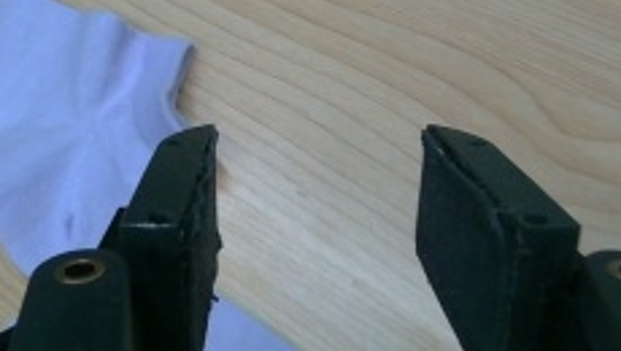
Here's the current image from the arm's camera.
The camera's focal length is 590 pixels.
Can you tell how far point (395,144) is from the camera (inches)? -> 7.2 inches.
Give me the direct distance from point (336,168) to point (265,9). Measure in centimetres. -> 7.3 centimetres.
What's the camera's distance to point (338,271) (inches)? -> 6.6 inches.
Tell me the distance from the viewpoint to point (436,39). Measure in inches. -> 7.9 inches.
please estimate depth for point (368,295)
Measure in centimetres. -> 16.4 centimetres.
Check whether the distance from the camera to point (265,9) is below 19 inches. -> Yes.
